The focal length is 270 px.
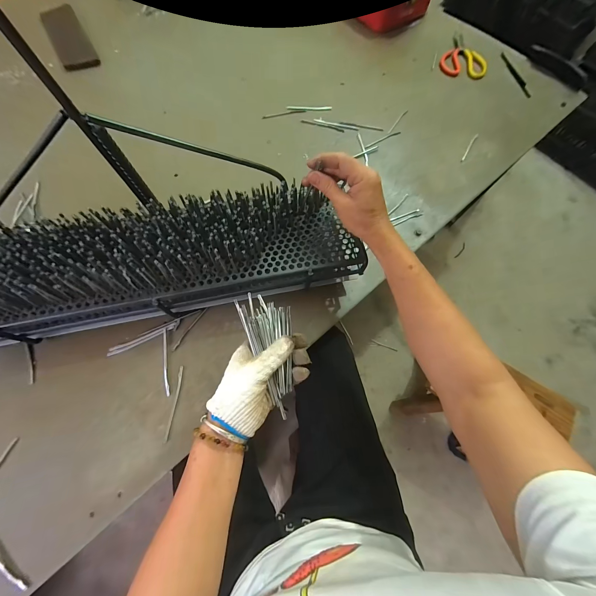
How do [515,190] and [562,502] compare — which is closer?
[562,502]

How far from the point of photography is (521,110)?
667 mm

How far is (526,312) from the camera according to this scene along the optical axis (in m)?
1.239

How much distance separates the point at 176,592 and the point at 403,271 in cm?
38.8

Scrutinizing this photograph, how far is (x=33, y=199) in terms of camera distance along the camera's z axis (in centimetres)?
52.5

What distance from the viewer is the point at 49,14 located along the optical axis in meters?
0.738

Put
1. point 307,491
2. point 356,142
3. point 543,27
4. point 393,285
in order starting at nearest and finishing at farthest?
point 393,285 → point 307,491 → point 356,142 → point 543,27

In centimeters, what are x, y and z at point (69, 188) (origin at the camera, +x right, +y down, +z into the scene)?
(-48.5, -23.3, 57.1)

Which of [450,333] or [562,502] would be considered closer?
[562,502]

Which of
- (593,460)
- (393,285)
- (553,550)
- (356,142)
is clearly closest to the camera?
(553,550)

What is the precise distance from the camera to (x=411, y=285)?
12.82 inches

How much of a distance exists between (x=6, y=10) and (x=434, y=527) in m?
1.899

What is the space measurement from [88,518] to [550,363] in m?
1.375

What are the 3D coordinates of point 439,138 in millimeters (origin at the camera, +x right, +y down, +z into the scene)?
(325, -365, 618)

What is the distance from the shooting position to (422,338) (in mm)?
332

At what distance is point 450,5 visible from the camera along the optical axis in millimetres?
1345

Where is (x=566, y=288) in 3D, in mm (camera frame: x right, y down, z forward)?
(1144, -41, 1145)

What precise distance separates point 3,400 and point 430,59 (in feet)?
3.888

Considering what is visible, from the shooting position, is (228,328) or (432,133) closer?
(228,328)

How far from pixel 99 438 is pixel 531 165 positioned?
6.768 ft

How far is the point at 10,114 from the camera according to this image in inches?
25.22

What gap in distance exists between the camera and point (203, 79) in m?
0.685

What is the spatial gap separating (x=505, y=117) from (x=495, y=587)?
888mm
